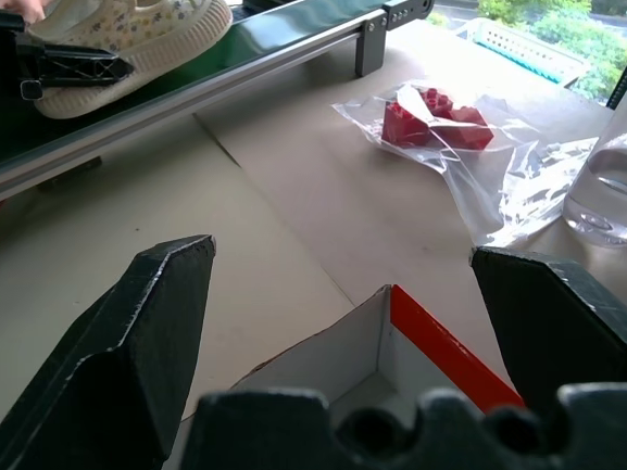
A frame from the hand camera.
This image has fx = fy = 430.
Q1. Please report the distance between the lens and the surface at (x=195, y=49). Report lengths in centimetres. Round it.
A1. 36 centimetres

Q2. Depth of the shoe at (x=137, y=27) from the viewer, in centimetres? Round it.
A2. 35 centimetres

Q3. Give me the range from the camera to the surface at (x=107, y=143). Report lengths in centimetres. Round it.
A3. 33 centimetres

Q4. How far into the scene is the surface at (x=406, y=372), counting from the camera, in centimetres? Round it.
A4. 21 centimetres

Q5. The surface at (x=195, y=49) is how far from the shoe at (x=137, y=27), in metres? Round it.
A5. 0.05 metres

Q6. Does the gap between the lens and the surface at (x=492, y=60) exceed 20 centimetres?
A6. yes

